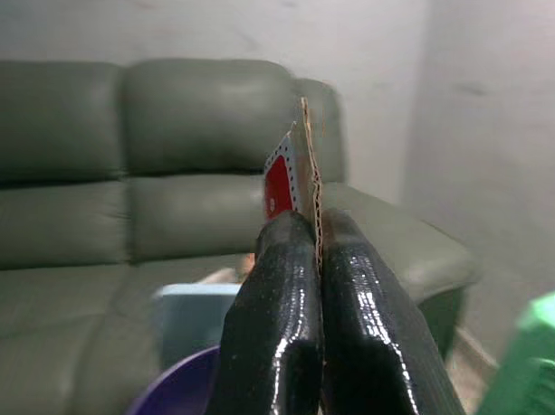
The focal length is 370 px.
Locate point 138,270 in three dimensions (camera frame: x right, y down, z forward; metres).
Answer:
(-0.370, 0.168, 0.974)

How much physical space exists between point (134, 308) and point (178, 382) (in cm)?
43.9

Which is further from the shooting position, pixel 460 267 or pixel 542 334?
pixel 460 267

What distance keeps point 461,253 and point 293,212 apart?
85.0 cm

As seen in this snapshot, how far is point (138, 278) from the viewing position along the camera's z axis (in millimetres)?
937

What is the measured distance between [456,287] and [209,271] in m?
0.595

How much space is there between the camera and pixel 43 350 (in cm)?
77.5

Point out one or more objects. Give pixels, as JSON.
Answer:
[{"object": "cardboard", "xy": [300, 164]}]

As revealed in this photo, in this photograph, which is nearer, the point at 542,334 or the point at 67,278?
the point at 542,334

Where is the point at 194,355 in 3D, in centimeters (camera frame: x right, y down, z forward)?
(-10.6, 18.9, 46.9)

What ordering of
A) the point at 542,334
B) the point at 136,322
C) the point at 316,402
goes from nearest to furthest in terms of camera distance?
1. the point at 316,402
2. the point at 542,334
3. the point at 136,322

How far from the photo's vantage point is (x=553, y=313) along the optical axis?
0.579 meters

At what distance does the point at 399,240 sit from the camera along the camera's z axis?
0.868m

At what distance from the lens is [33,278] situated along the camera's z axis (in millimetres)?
942

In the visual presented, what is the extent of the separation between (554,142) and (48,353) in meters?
1.256

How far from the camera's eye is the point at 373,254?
72 millimetres

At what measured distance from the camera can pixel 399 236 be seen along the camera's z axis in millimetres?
876

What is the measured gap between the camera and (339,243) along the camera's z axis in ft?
0.241
